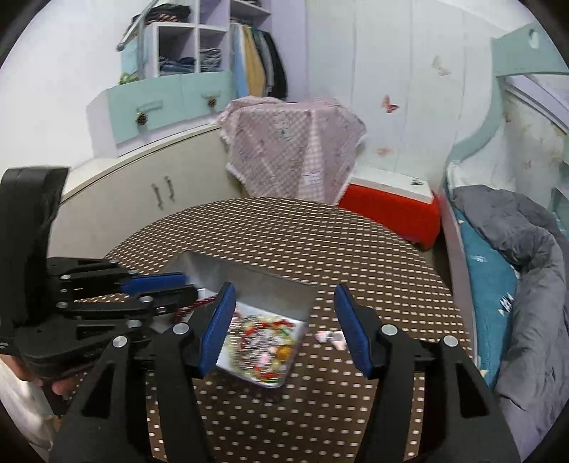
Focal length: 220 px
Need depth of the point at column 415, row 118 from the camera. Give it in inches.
44.7 inches
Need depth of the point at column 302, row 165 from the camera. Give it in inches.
37.1 inches
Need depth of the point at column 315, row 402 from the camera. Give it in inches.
5.8 inches
